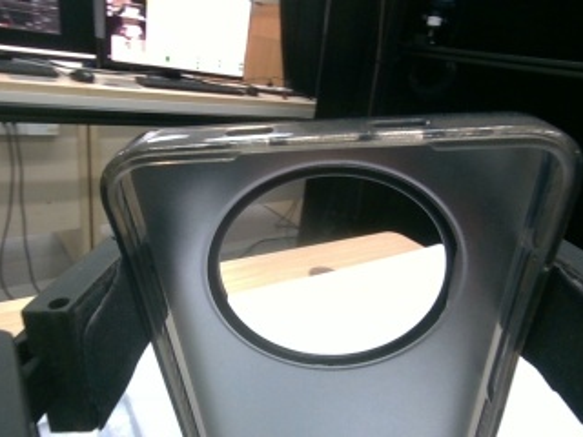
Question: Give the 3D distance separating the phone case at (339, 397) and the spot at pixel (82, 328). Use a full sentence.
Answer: The phone case at (339, 397) and the spot at pixel (82, 328) are 2.3 inches apart.

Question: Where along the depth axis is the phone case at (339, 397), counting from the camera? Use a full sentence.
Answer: The distance between the lens and the phone case at (339, 397) is 3.6 inches.

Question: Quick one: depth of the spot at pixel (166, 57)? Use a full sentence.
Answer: Looking through the camera, the spot at pixel (166, 57) is about 67.6 inches away.

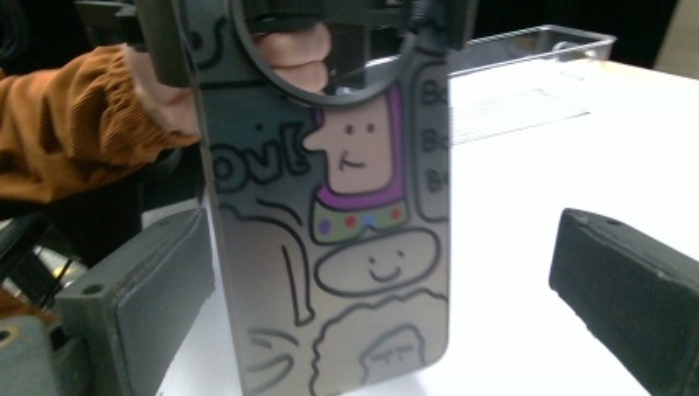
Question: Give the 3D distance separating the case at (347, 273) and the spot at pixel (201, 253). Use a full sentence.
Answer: The case at (347, 273) and the spot at pixel (201, 253) are 1.5 inches apart.

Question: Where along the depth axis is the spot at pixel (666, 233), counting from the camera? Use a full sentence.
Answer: The distance between the lens and the spot at pixel (666, 233) is 8.6 inches.

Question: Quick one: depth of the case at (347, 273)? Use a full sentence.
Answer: Looking through the camera, the case at (347, 273) is about 3.9 inches away.

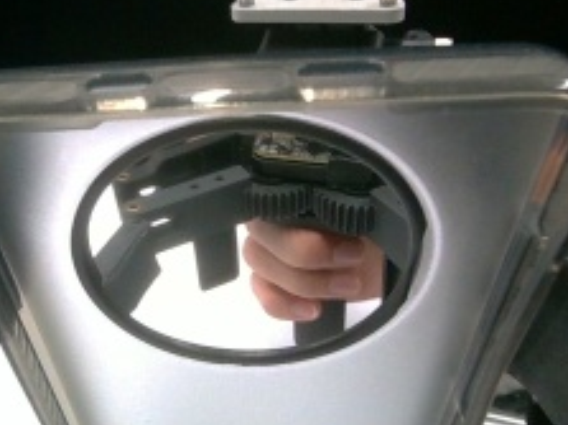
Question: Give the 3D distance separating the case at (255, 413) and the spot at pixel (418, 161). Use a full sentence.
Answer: The case at (255, 413) and the spot at pixel (418, 161) are 2.0 inches apart.

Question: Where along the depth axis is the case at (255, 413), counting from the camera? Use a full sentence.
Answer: The distance between the lens and the case at (255, 413) is 3.6 inches.

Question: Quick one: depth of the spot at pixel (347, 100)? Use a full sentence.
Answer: Looking through the camera, the spot at pixel (347, 100) is about 2.5 inches away.

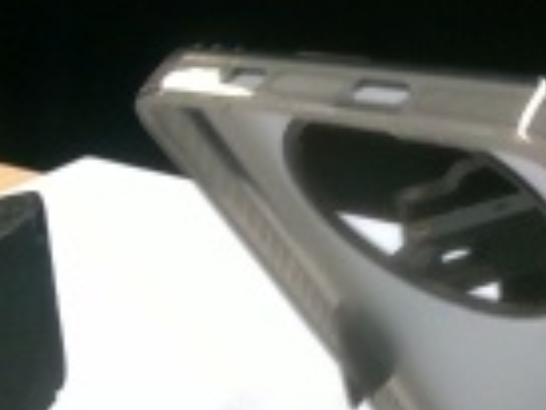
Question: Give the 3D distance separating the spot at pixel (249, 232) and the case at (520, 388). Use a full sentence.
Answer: The spot at pixel (249, 232) and the case at (520, 388) are 2.4 inches apart.

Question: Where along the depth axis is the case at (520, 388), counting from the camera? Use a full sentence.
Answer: The distance between the lens and the case at (520, 388) is 6.6 inches.

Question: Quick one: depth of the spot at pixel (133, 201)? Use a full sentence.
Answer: Looking through the camera, the spot at pixel (133, 201) is about 22.3 inches away.

